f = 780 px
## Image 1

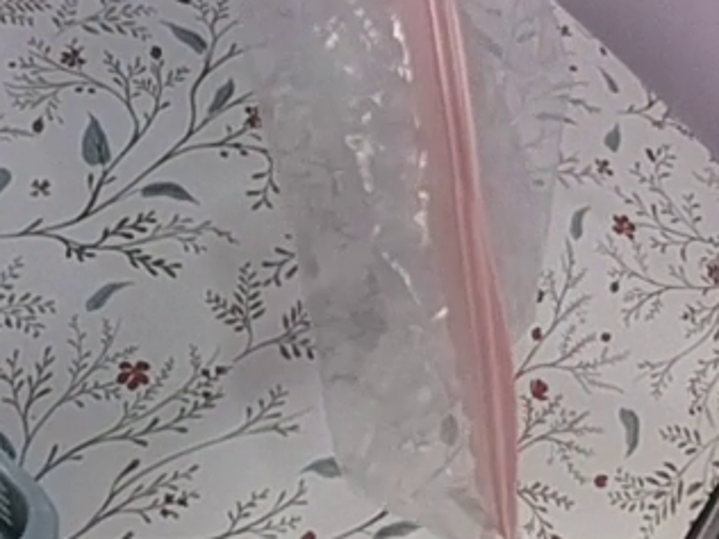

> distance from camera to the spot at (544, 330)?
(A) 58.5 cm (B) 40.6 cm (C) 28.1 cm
(B) 40.6 cm
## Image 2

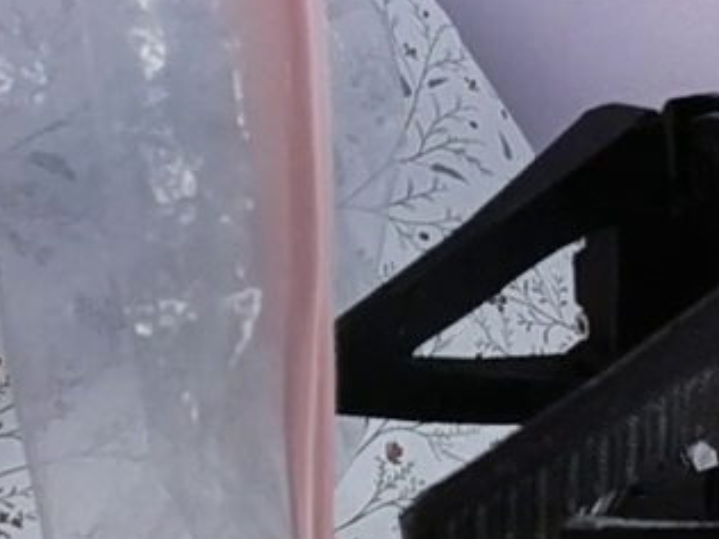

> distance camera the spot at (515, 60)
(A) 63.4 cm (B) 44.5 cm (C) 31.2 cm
(A) 63.4 cm
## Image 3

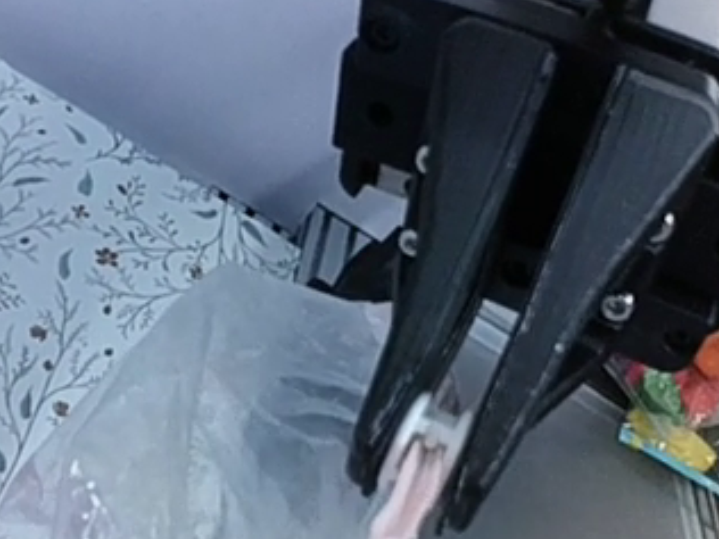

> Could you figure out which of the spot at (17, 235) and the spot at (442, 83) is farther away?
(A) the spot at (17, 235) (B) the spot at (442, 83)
(A) the spot at (17, 235)
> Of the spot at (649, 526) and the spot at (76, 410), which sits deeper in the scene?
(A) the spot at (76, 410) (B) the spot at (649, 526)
(B) the spot at (649, 526)
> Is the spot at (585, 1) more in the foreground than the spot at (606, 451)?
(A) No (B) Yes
(B) Yes
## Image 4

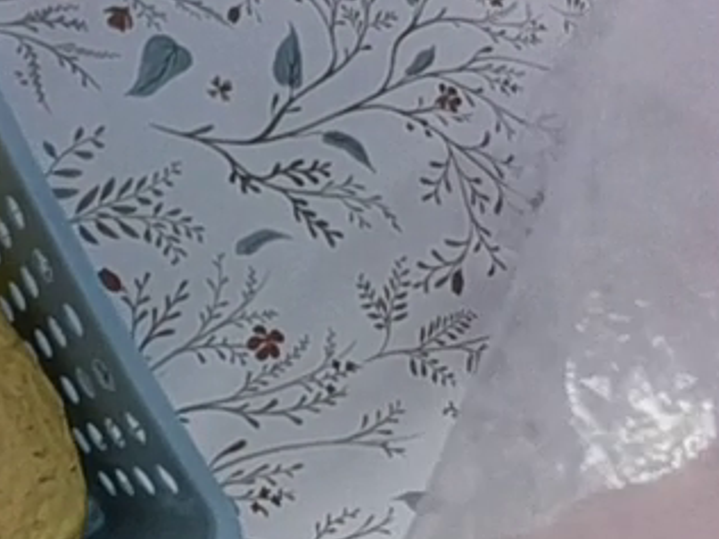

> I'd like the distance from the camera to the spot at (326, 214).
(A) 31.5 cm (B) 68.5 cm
(A) 31.5 cm
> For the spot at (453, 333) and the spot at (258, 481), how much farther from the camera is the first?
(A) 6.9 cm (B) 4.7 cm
(A) 6.9 cm
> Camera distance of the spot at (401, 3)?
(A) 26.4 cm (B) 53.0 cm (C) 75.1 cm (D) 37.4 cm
(D) 37.4 cm
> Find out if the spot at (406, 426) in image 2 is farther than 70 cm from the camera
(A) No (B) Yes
(A) No
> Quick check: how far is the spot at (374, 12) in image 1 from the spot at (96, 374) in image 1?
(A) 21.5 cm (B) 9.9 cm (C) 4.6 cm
(A) 21.5 cm
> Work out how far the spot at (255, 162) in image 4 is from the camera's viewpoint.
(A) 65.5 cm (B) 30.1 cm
(B) 30.1 cm
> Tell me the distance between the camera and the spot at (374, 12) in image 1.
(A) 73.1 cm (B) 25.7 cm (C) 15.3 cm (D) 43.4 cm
(C) 15.3 cm
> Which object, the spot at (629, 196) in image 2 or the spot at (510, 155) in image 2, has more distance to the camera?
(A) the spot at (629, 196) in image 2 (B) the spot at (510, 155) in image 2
(B) the spot at (510, 155) in image 2
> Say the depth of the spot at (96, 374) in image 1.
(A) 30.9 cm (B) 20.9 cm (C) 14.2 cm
(A) 30.9 cm
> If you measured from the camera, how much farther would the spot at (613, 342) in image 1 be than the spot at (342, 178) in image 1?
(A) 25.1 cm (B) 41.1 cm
(A) 25.1 cm
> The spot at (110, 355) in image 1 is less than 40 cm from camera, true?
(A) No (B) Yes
(B) Yes
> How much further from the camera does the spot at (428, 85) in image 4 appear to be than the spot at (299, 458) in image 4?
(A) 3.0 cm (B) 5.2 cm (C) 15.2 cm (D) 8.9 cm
(D) 8.9 cm
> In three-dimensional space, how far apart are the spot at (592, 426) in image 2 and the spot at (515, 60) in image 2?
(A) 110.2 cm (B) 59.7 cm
(B) 59.7 cm
